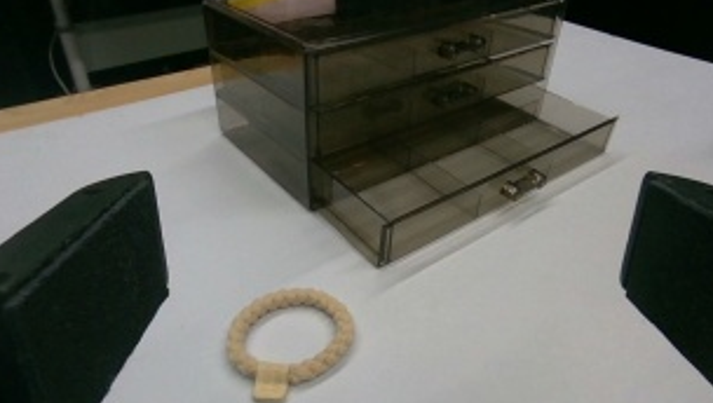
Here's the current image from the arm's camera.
* **the point at [22, 188] observed depth:** 34.3 cm
* **camera range to the point at [385, 3]:** 42.3 cm
* **nearest to cam (the point at [62, 26]|the point at [552, 36]):** the point at [552, 36]
* **closer: the point at [205, 258] or the point at [418, 392]:** the point at [418, 392]
